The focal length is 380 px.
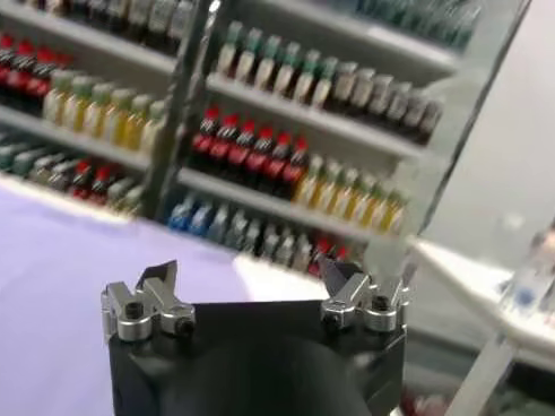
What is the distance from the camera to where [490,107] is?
141.5 cm

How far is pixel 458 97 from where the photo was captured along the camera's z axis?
1.59m

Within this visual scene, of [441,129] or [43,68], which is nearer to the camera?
[43,68]

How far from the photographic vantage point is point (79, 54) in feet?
4.31

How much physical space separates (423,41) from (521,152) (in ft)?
1.86

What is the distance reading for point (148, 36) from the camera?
4.108 ft

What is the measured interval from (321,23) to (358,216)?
2.213 feet

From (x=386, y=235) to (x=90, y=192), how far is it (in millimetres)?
1009

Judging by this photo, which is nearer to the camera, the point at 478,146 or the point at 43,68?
the point at 43,68

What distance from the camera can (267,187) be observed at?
1.26 meters

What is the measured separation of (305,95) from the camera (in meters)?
1.32

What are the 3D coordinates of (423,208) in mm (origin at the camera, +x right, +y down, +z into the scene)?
(569, 3, 1496)

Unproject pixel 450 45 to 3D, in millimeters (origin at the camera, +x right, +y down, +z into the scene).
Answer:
(612, -575, 1362)

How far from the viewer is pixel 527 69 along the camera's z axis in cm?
139.1

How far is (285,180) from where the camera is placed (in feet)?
4.12

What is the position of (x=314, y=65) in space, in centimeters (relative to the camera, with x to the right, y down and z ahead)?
(12.7, -49.5, 131.0)

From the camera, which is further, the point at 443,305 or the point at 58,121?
the point at 443,305

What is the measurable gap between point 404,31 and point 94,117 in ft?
3.61

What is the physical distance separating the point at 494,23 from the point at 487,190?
1.981 feet

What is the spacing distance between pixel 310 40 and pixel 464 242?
1.04m

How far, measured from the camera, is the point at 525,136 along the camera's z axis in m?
1.46
